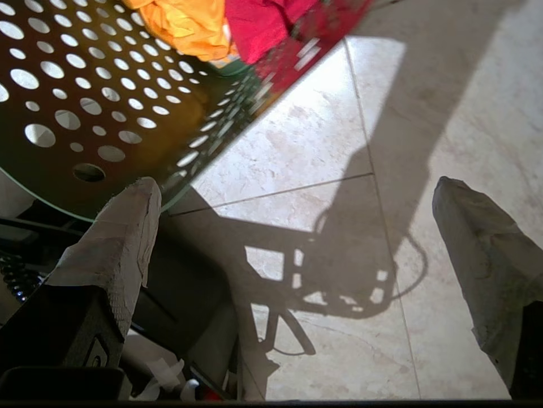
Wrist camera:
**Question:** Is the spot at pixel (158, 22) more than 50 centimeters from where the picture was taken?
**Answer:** no

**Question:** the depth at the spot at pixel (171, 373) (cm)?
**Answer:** about 42.2 centimeters

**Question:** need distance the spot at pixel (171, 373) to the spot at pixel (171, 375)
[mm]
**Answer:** about 3 millimeters

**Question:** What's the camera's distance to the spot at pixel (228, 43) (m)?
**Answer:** about 0.445 meters

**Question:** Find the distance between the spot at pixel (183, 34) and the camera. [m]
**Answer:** about 0.430 meters

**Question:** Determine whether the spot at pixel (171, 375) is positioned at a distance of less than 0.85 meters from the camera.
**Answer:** yes

